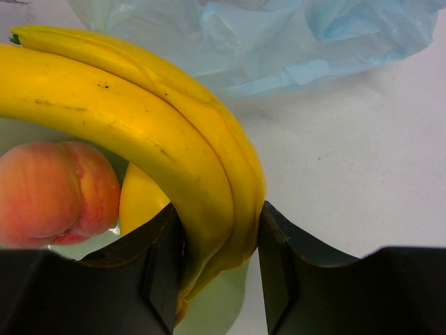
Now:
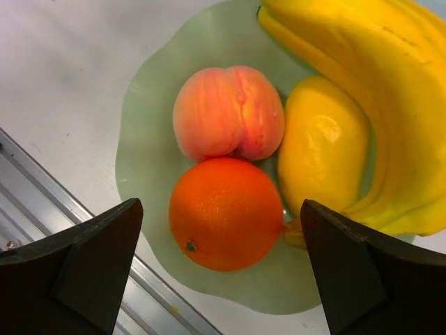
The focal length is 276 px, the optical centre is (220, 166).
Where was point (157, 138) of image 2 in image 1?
out of view
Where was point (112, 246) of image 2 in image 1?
on the gripper
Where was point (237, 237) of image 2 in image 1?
out of view
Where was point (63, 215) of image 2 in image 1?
out of view
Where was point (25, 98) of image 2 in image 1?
out of view
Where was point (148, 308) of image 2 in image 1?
out of view
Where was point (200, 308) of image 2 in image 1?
out of view
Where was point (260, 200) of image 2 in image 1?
hidden
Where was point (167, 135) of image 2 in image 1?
out of view
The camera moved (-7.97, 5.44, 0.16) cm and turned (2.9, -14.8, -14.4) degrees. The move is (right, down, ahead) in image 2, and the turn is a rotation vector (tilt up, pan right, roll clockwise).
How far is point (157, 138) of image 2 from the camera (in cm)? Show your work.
Match in image 1: out of view, so can't triangulate
Estimated depth ≈ 21.6 cm
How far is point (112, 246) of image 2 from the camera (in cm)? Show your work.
Match in image 1: it moves with the camera, so can't triangulate
Estimated depth ≈ 10.9 cm
